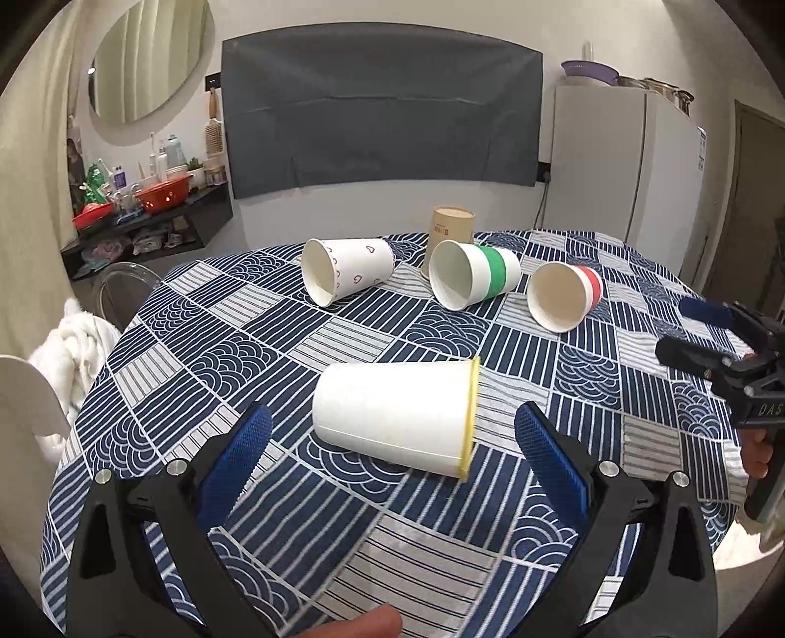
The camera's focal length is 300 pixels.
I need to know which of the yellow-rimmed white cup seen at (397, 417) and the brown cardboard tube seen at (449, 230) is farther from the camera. the brown cardboard tube
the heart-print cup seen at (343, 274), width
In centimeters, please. about 6.1 cm
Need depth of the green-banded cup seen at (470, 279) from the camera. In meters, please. about 0.304 m
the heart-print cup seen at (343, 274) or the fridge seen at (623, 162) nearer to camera the heart-print cup
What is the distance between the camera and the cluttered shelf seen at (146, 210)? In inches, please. about 22.4 in
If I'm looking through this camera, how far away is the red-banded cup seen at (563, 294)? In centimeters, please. about 27.9 cm
